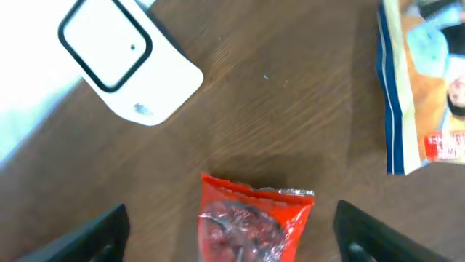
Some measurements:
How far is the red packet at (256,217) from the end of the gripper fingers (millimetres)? 123
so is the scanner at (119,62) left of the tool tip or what yes
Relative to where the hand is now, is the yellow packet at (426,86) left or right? right
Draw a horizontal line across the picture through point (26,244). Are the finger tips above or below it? above
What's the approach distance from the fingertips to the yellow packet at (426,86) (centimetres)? 8.5
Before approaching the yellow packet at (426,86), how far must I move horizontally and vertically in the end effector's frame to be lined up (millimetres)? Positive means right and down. (131, -30)
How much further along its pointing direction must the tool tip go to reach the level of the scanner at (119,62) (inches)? 6.4
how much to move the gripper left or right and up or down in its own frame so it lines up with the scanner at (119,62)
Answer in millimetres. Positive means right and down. (-109, -33)
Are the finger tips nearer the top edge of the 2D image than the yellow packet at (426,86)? no
